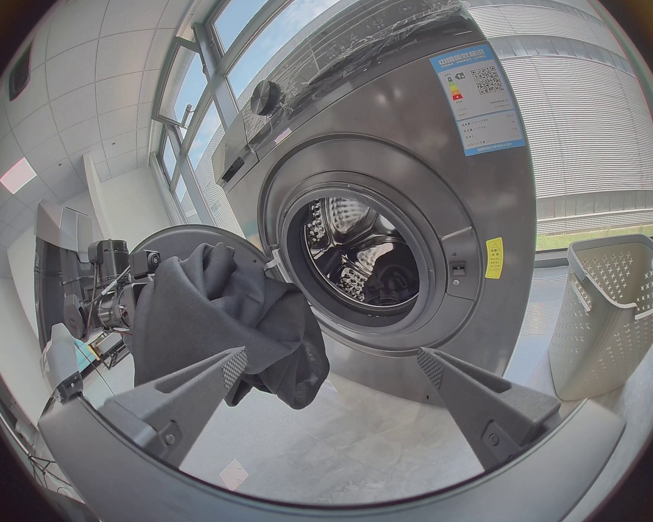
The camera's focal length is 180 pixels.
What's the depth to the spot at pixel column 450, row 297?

235 mm

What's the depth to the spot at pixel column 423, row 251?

229 mm

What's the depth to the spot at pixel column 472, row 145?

131 mm

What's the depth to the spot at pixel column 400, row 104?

148 mm

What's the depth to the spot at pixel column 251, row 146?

293 mm

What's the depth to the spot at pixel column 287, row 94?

200 mm

